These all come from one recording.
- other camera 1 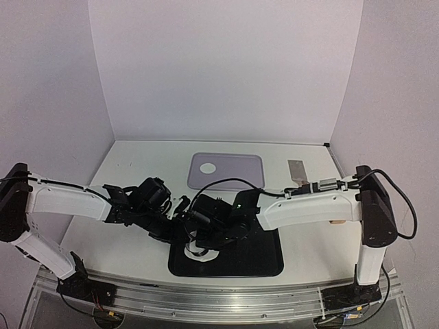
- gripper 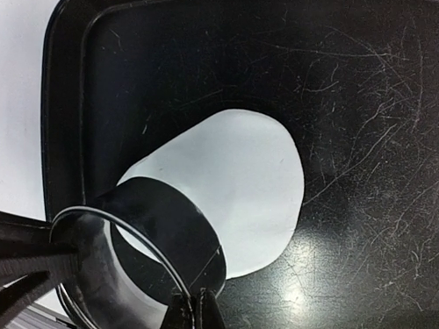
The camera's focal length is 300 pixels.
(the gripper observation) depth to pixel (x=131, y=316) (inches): 5.1
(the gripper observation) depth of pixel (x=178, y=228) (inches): 4.0
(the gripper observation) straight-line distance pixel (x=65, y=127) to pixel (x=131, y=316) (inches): 4.8
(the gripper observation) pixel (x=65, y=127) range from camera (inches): 6.9
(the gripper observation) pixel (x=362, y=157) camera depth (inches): 5.8
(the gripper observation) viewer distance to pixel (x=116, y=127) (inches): 7.0
